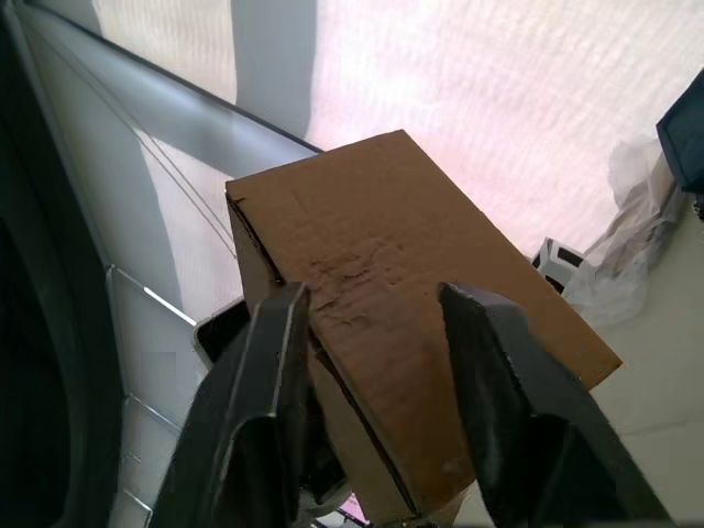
1. Please report the distance between the lens and the spot at <316, 294>. Give it in millimetres. Digits only.
112
2. Tell me: the spot at <528, 124> or the spot at <354, 349>, which is nearer the camera?
spot at <354, 349>
3. Now determine: the spot at <414, 398> or the spot at <573, 136>, which is farther from the camera?
spot at <573, 136>
4. What is the depth value of the spot at <432, 504>? Give it in millimetres. Digits only.
89
5. The spot at <326, 292> — depth? Give it in millimetres. Digits only.
112
6. How far would I have to move to get from the spot at <326, 292> to the spot at <528, 124> in a straight line? Give it in millimetres. Digits only.
817
